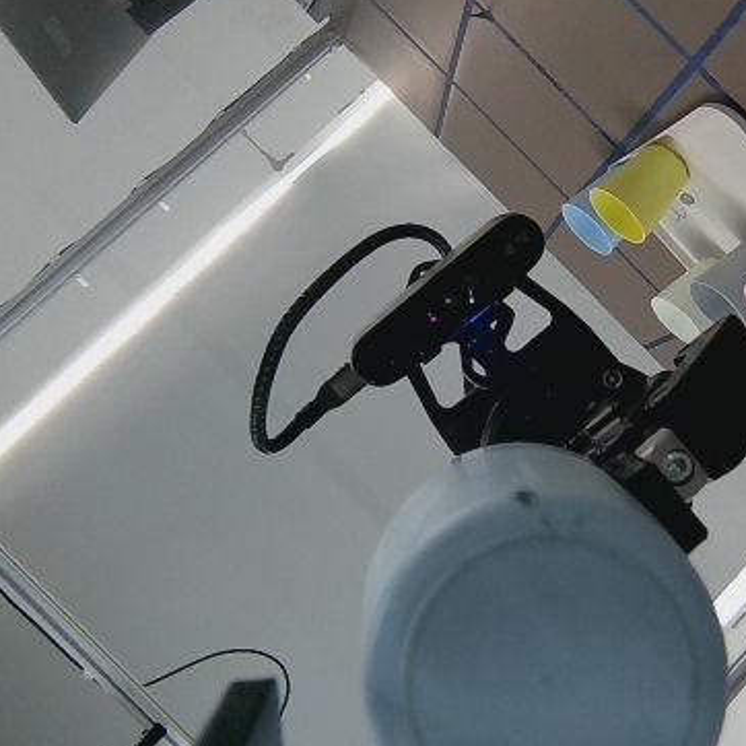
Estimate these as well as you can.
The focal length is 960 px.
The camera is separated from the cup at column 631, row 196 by 979 mm.
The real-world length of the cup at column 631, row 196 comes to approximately 103 mm.
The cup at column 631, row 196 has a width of 68 mm.
